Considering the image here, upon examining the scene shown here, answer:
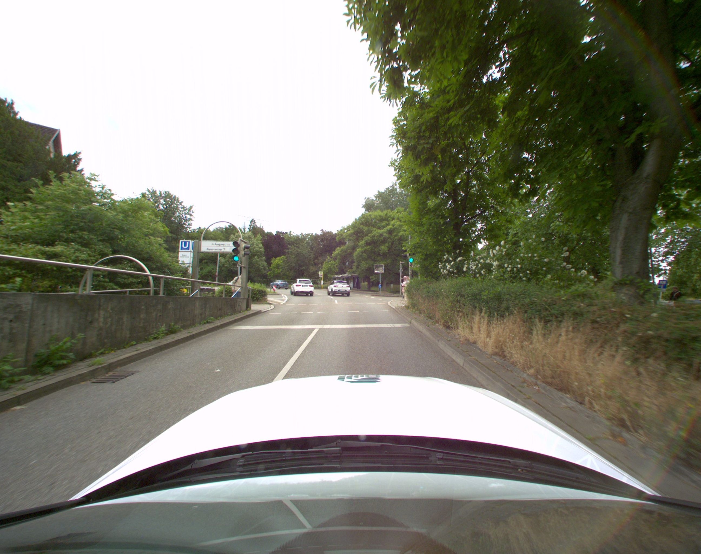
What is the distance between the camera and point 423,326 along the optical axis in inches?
279

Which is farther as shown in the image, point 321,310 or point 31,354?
point 321,310

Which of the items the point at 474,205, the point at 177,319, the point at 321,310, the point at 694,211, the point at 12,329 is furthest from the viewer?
the point at 321,310

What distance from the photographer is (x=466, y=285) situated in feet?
20.8

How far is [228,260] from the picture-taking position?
198ft

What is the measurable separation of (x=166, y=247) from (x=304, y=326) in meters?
5.58

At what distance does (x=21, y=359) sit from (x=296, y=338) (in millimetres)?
4328

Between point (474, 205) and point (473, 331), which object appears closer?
point (473, 331)

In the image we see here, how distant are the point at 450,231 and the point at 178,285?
39.2ft

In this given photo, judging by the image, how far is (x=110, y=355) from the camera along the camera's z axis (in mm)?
4685

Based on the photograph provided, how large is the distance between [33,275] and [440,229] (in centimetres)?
1104

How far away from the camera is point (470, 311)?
17.7 feet

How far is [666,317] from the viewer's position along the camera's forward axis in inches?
92.1

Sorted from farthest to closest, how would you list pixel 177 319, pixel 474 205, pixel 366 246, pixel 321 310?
1. pixel 366 246
2. pixel 321 310
3. pixel 474 205
4. pixel 177 319

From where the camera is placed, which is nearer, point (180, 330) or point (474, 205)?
point (180, 330)

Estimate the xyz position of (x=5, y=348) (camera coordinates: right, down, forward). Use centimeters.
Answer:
(-464, 95, 347)

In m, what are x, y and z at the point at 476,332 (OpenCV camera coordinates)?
(2.30, 1.07, 4.97)

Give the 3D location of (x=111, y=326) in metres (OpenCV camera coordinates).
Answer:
(-4.66, 0.96, 5.01)

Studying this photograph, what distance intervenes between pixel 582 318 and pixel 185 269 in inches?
457

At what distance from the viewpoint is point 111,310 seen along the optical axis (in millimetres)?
5010

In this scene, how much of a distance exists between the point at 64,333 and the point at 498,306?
23.9 feet

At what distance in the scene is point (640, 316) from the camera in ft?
8.19

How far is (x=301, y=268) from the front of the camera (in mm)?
57701
